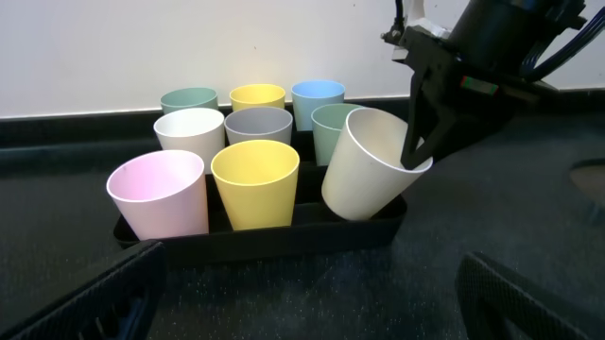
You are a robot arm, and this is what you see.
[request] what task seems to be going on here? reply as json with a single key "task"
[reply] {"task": "placing or removing cups in a black tray with a robot gripper"}
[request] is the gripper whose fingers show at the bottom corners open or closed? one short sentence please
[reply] it's open, with its two fingers spread wide apart.
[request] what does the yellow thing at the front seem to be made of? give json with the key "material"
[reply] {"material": "plastic"}
[request] Work out how far the point at x=87, y=98 is from the camera's viewpoint. (Unit: cm)
[reply] 45.7 centimetres
[request] From where the camera stands, is the point at x=267, y=56 or the white cup at x=364, y=175 closer?
[reply] the white cup at x=364, y=175
